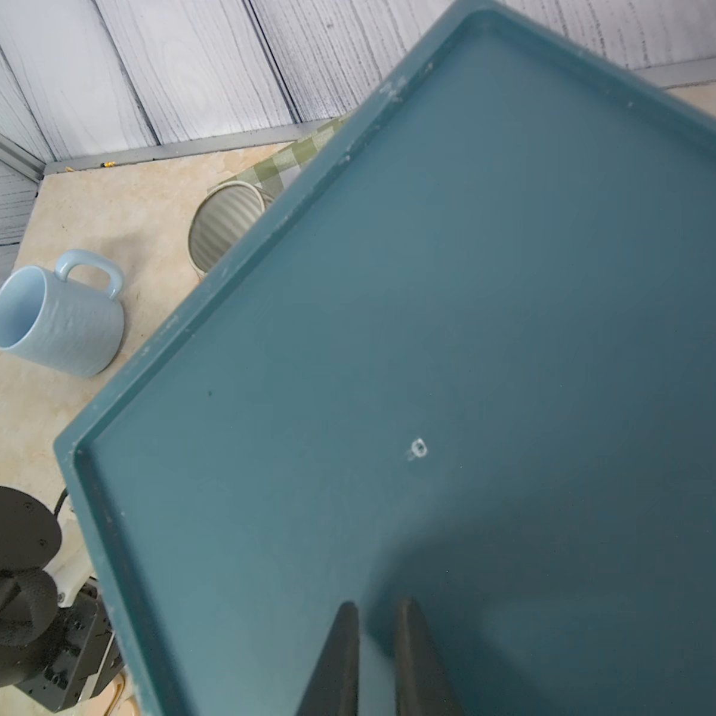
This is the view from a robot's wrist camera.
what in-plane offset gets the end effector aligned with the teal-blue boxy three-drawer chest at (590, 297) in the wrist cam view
right: 0.053 m / up: 0.058 m

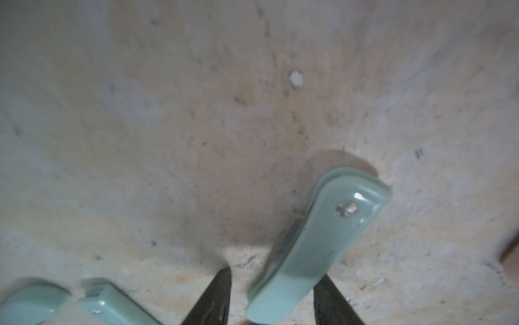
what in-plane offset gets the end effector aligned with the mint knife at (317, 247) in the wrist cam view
right: 0.020 m / up: 0.031 m

